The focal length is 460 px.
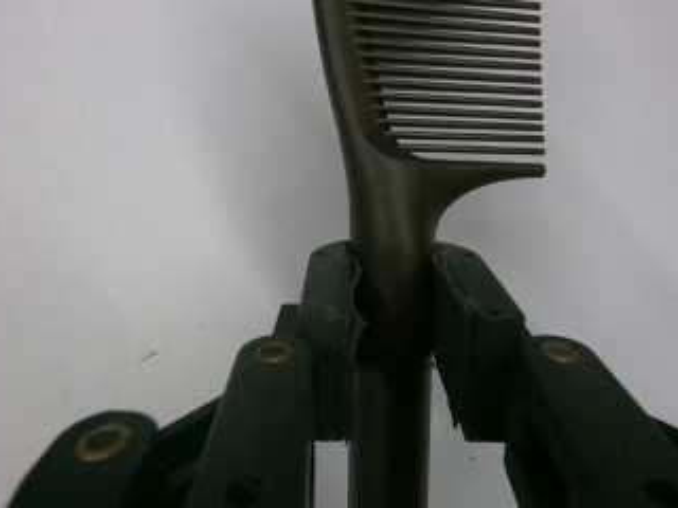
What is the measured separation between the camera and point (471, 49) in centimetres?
9.3

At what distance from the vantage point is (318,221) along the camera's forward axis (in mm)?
161

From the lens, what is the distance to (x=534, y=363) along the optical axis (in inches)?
2.64

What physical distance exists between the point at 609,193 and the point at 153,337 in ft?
0.55

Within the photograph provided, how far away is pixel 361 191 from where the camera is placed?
9.2cm

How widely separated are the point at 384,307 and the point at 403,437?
0.086 ft

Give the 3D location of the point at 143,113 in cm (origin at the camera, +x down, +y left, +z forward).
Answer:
(-5.0, 7.0, 16.6)

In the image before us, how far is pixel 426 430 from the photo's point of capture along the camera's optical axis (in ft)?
0.31

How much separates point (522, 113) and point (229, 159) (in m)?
0.10

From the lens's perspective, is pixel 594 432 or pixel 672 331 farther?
pixel 672 331

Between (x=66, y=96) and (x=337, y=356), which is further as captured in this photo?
(x=66, y=96)

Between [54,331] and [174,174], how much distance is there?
6.5cm

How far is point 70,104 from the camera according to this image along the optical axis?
0.17 metres

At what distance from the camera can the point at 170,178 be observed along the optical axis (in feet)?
0.53

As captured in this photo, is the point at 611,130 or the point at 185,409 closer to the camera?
the point at 185,409

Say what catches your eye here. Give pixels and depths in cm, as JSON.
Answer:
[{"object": "comb", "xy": [435, 96], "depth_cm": 9.0}]

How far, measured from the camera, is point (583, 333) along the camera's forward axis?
157 millimetres

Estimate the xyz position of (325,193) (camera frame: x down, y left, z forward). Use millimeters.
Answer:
(-21, 5, 163)
